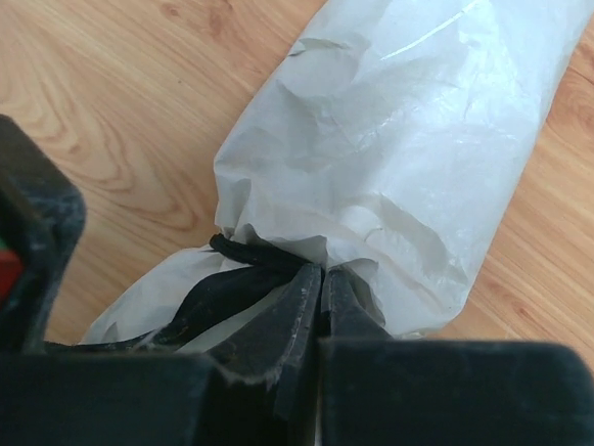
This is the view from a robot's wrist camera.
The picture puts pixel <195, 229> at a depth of 18.3 cm.
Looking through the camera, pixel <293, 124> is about 15.3 cm away.
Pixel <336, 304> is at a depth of 10.4 cm.
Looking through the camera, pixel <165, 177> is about 18.6 cm away.
